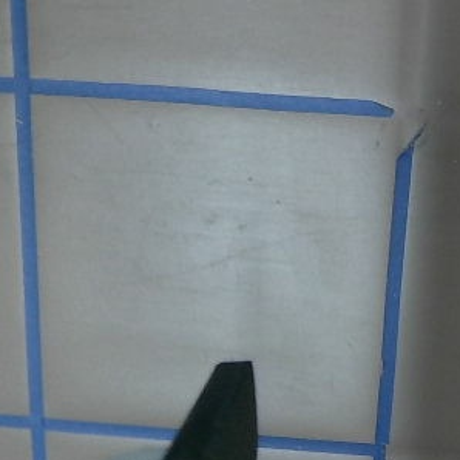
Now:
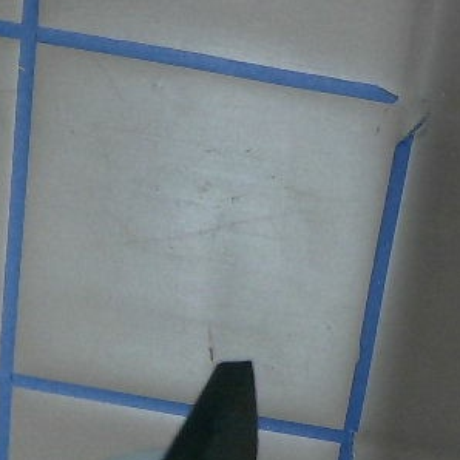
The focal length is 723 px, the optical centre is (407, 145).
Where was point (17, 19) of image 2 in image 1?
[9, 73]
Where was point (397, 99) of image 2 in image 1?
[393, 112]
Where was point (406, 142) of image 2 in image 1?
[407, 154]
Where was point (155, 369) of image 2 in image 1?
[183, 402]
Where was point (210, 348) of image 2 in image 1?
hidden
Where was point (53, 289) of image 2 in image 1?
[75, 333]
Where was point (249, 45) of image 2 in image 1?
[239, 74]
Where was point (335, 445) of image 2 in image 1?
[368, 459]
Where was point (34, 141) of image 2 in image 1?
[40, 190]
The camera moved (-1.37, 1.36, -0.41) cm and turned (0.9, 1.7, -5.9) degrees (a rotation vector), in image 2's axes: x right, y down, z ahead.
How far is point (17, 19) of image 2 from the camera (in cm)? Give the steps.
Match in image 1: (9, 73)
Lens distortion: small
Corrected for the turn = (9, 73) rotated by (-0.9, -1.7, 5.9) degrees = (-9, 41)
Parallax in x = -9 - 17 = -26 px
Pixels from centre = -9 - 407 = -416 px
Depth = (focal length * move right - pixels from centre * move ahead) / parallax = (723 * (-1.37) - (-416) * (-0.41)) / (-26) = (-990.51 - 170.56) / (-26) = -1161.07 / (-26) = 44.7 cm
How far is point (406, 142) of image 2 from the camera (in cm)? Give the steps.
Match in image 1: (407, 154)
Lens distortion: small
Corrected for the turn = (407, 154) rotated by (-0.9, -1.7, 5.9) degrees = (384, 164)
Parallax in x = 384 - 406 = -22 px
Pixels from centre = 384 - 407 = -23 px
Depth = (focal length * move right - pixels from centre * move ahead) / parallax = (723 * (-1.37) - (-23) * (-0.41)) / (-22) = (-990.51 - 9.43) / (-22) = -999.94 / (-22) = 45.5 cm
